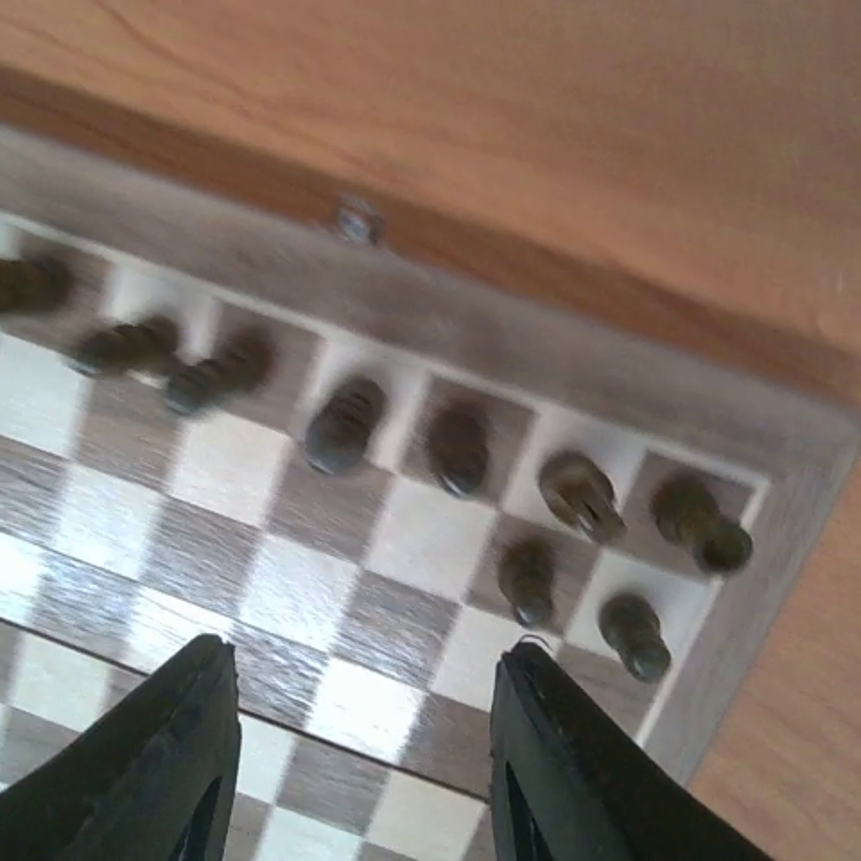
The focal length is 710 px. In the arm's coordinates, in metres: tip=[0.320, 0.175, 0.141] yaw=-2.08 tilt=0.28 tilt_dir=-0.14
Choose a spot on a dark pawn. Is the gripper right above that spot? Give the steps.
Dark pawn: pixel (339, 431)
Going straight down, the gripper lands at: (413, 482)
Error right in the picture ≈ -0.012 m
Error up in the picture ≈ 0.024 m
Picture right, in the arm's axes = (cos(yaw), sin(yaw)) = (cos(-2.08), sin(-2.08)) = (-0.487, -0.873)
Picture up, in the arm's axes = (-sin(yaw), cos(yaw)) = (0.873, -0.487)
Move = error right × picture right + error up × picture up = -0.012 × (-0.487, -0.873) + 0.024 × (0.873, -0.487) = (0.027, -0.001) m
New position = tip + move = (0.320, 0.175) + (0.027, -0.001) = (0.347, 0.174) m
Length of the move = √(0.027² + (-0.001)²) = 0.027 m
Lined up (within 0.02 m)? 0.027 ≥ 0.02, so no
